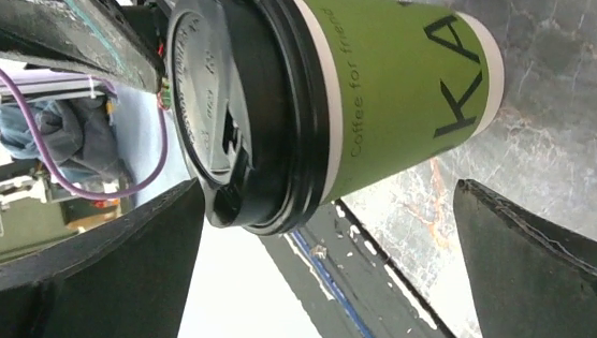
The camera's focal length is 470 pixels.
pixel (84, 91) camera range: 34.4 in.
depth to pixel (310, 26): 5.3 in.
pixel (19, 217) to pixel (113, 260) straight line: 206.1 in.
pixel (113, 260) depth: 3.6 in.
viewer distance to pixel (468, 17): 7.4 in.
